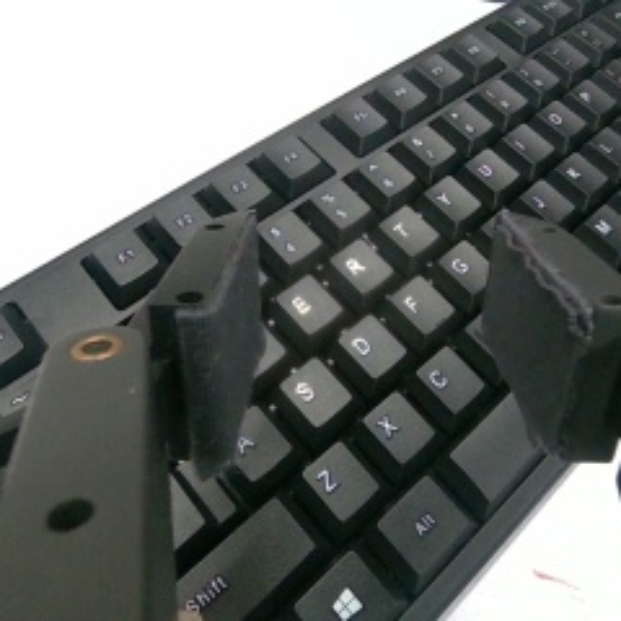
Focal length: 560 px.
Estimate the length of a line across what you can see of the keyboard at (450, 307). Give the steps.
Actual size: about 13.0 cm
Endpoints: (334, 102), (552, 487)
Size in the image = sqrt((552 - 334)^2 + (487 - 102)^2) = 442 px
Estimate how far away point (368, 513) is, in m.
0.13
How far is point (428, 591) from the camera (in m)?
0.12
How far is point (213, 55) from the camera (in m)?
0.22
